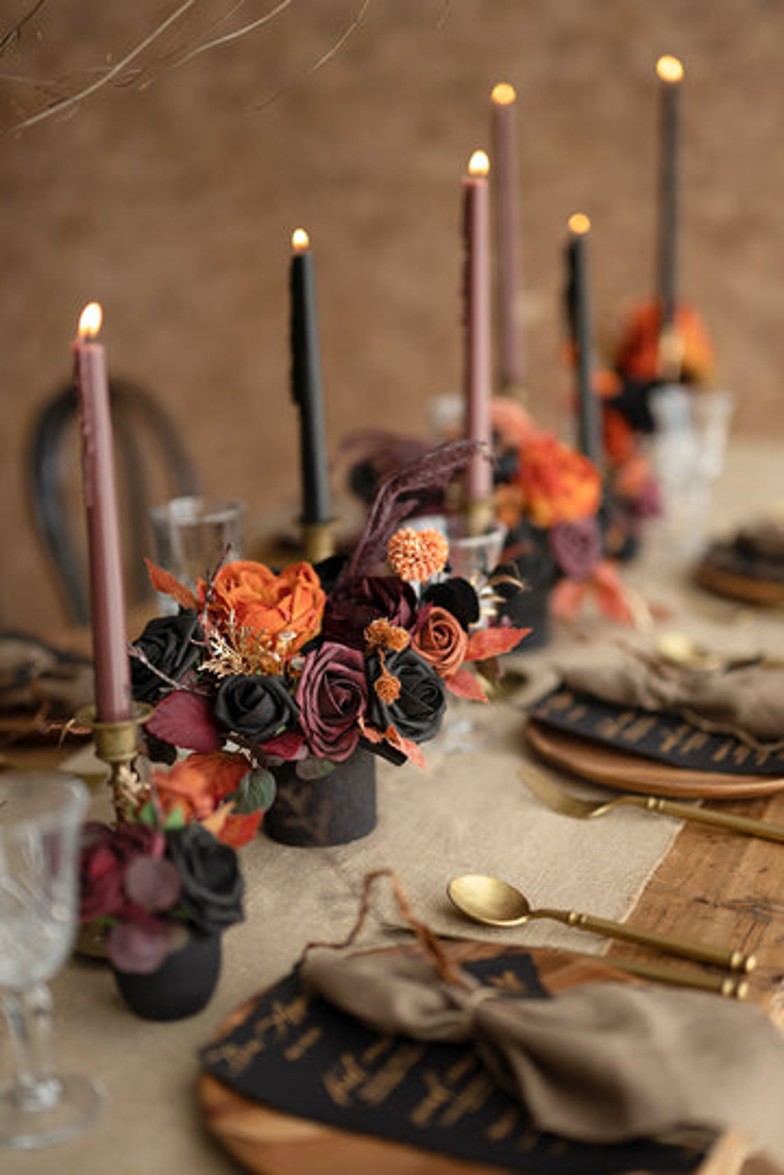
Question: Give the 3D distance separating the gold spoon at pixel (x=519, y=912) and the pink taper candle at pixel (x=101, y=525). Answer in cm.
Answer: 33.7 cm.

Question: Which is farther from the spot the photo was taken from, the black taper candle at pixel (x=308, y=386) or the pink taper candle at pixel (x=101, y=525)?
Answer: The black taper candle.

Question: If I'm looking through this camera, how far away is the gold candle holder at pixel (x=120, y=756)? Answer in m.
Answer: 1.019 m.

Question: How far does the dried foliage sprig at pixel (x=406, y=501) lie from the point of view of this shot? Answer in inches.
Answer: 46.7 in.

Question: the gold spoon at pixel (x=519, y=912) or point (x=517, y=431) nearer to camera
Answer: The gold spoon at pixel (x=519, y=912).

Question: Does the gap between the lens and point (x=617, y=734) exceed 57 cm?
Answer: Yes.

